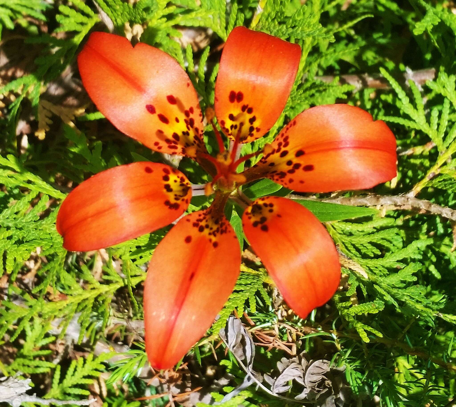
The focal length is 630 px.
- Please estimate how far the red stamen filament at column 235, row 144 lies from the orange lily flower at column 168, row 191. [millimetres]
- Just about 22 millimetres.
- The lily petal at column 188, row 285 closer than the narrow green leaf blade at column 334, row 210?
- yes
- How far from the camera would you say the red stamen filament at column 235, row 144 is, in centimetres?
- 15.9 centimetres or so.
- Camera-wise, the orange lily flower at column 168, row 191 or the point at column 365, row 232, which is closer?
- The orange lily flower at column 168, row 191 sits closer.
